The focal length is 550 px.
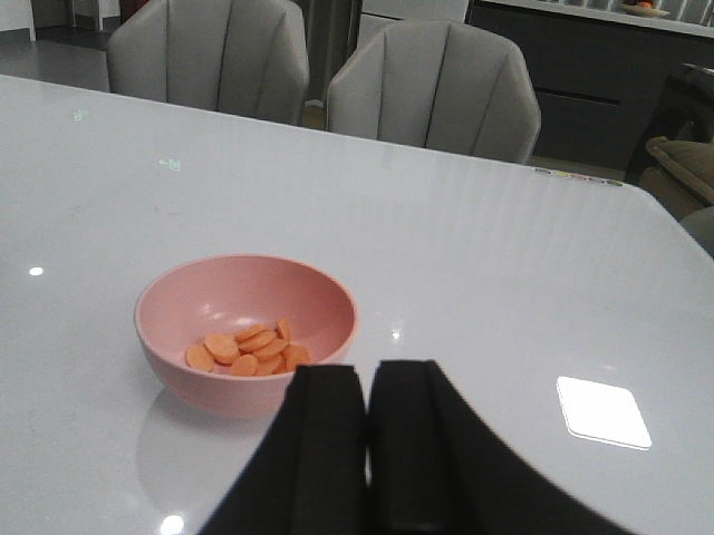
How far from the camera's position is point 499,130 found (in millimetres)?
1193

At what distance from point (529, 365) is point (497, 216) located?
289 mm

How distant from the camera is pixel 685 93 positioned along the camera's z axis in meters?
1.73

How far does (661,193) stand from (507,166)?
0.80m

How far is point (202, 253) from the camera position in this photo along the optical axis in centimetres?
51.0

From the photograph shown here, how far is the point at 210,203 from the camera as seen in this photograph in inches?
23.91

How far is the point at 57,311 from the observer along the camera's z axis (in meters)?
0.41

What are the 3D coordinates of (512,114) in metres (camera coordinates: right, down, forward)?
(0.336, -0.298, 1.168)

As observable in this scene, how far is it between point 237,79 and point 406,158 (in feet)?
2.17

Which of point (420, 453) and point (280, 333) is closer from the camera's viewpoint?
point (420, 453)

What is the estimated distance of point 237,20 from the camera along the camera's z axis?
1.30 metres

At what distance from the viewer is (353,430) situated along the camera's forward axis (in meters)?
0.10

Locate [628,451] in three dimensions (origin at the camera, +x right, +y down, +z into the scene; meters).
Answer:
(0.179, 0.129, 0.362)

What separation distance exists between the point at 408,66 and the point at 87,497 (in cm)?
113.7

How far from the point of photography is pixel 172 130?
80.1 cm

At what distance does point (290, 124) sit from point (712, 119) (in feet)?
3.99

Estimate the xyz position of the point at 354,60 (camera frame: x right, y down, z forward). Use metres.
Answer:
(0.000, -0.424, 1.205)

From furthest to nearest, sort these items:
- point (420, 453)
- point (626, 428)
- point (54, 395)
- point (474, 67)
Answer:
point (474, 67) → point (626, 428) → point (54, 395) → point (420, 453)

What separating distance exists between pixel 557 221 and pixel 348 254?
305mm

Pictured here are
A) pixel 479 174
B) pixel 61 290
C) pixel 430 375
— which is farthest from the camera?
pixel 479 174

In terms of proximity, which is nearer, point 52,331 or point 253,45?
point 52,331

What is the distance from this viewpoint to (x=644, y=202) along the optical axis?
80.1 centimetres

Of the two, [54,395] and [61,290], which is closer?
[54,395]
